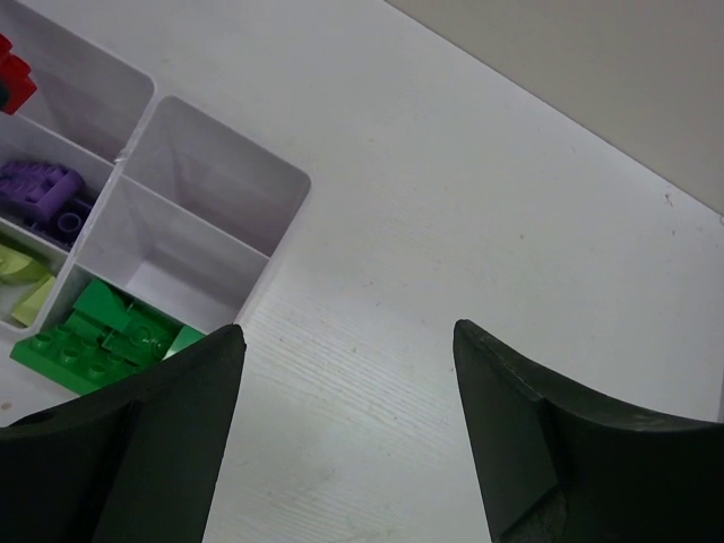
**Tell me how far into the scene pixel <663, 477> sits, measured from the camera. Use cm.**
5.0

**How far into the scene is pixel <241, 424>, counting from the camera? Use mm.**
327

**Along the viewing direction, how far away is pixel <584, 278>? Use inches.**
17.5

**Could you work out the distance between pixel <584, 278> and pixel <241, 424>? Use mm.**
349

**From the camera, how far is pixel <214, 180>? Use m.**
0.299

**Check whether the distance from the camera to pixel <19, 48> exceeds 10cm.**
Yep.

